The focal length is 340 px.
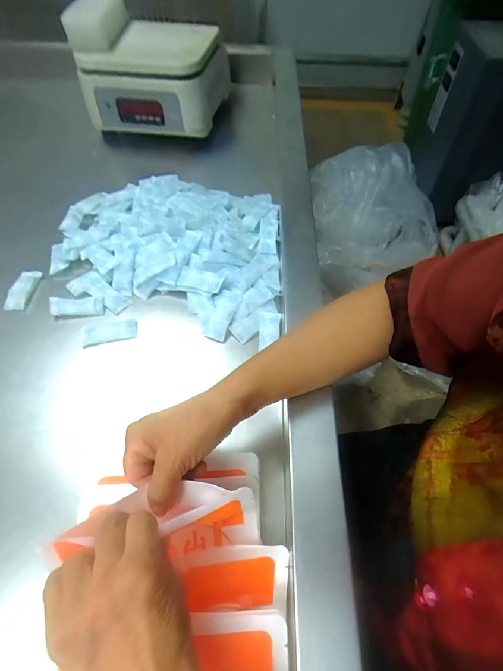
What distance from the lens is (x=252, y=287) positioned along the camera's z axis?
47.4 cm

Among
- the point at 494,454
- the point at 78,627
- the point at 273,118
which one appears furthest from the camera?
the point at 273,118

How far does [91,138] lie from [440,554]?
861 mm

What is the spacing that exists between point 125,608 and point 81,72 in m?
0.79

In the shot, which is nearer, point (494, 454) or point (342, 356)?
point (494, 454)

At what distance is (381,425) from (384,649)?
31.01 inches

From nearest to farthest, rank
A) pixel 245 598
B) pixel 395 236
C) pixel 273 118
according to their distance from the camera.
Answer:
pixel 245 598
pixel 273 118
pixel 395 236

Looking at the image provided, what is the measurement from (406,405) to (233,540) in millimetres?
916

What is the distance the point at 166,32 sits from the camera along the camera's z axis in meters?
0.68

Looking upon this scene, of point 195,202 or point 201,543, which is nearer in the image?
point 201,543

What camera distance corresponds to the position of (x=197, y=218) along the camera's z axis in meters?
0.53

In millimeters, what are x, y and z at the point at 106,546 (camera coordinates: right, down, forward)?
(-89, 132, 204)

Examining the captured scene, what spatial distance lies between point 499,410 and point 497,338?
0.05 metres

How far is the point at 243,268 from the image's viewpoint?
0.49 metres

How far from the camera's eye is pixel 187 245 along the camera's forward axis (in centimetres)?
50.1

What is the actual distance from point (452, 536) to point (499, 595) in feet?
0.13

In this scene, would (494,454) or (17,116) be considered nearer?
(494,454)

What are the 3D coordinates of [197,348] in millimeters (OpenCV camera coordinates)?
(-69, 20, 447)

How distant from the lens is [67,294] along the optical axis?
49.1 cm

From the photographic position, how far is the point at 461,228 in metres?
1.30

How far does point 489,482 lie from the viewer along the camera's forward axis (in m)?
0.21

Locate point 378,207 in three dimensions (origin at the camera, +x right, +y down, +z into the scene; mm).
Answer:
(542, -528, 1448)

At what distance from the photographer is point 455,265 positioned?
0.866 feet
